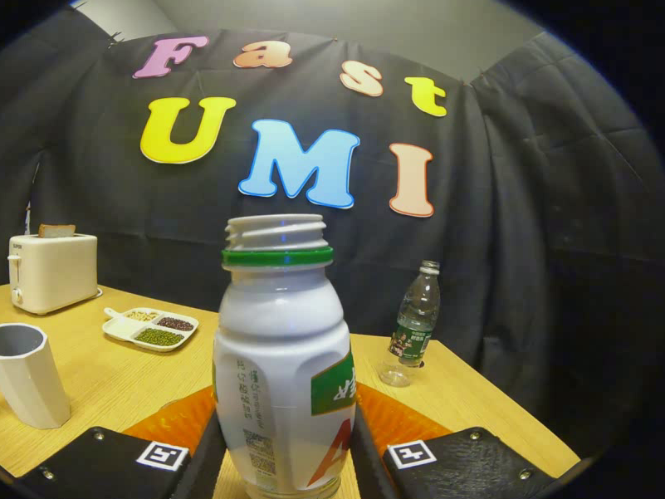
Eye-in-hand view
Query: Give the depth of the spot at (286, 194) relative to the camera.
A) 138.8 cm
B) 77.4 cm
C) 43.2 cm
D) 24.1 cm
Result: B) 77.4 cm
Query: Measure the straight-line distance from the spot at (232, 414) to the spot at (287, 193).
A) 130.4 cm
B) 42.8 cm
C) 74.7 cm
D) 227.5 cm
Result: C) 74.7 cm
Query: Check if the spot at (232, 414) is closer to camera than the spot at (287, 193).
A) No
B) Yes
Result: B) Yes
Query: How far apart, point to point, are the spot at (326, 257) and the spot at (131, 211)?
A) 462.8 cm
B) 265.6 cm
C) 87.5 cm
D) 152.4 cm
Result: C) 87.5 cm
Query: Work out how far the spot at (124, 163) is from the camera's viewpoint.
A) 68.3 cm
B) 267.3 cm
C) 528.8 cm
D) 135.1 cm
Result: A) 68.3 cm
Query: What's the range from the camera to the spot at (131, 211)?
A) 68.7 cm
B) 45.2 cm
Result: A) 68.7 cm
